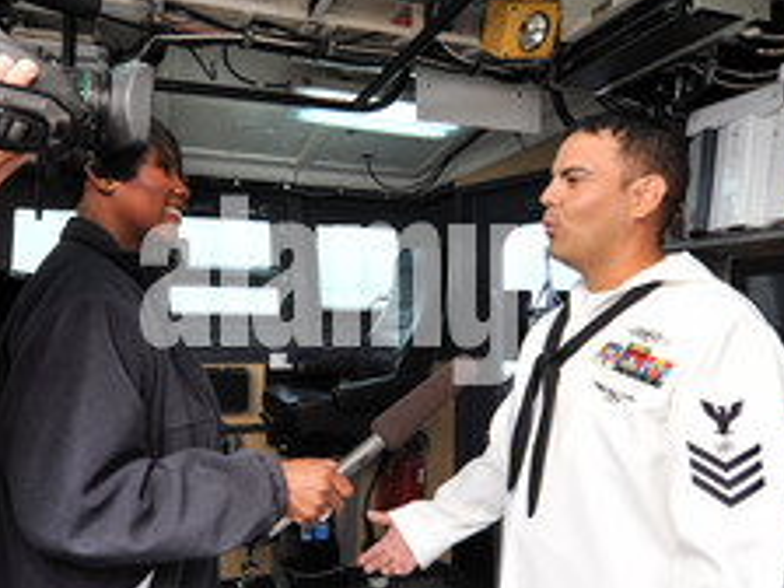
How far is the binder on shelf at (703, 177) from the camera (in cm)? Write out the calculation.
Endpoints: (705, 130), (697, 237)
Real size ≈ 24.7 cm
Apparent size = √((705 - 697)² + (237 - 130)²) = 107 px
Focal length ≈ 580 px
Depth = focal length × real size / apparent size = 580 × 24.7 / 107 = 133.9 cm
